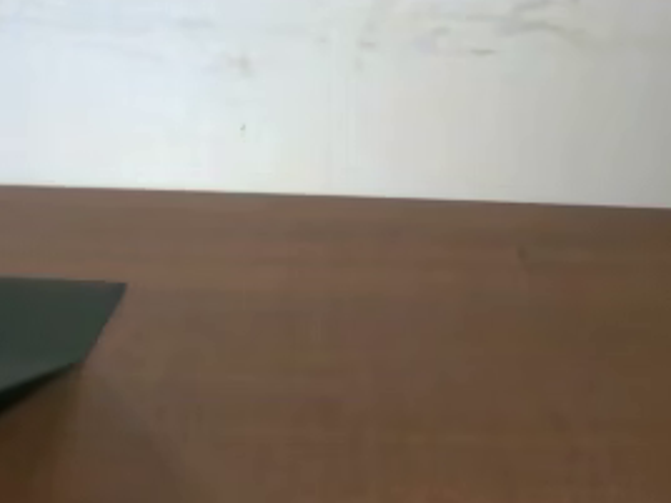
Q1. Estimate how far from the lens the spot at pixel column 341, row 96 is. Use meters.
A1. Roughly 0.589 m.

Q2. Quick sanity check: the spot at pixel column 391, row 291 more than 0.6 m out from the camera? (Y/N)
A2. N

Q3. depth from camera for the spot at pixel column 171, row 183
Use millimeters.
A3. Close to 621 mm.

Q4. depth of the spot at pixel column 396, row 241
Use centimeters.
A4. 55.6 cm or so.

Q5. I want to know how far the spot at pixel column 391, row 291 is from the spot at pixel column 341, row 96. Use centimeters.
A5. roughly 16.6 cm

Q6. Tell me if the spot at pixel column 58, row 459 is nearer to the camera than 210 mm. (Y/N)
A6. N

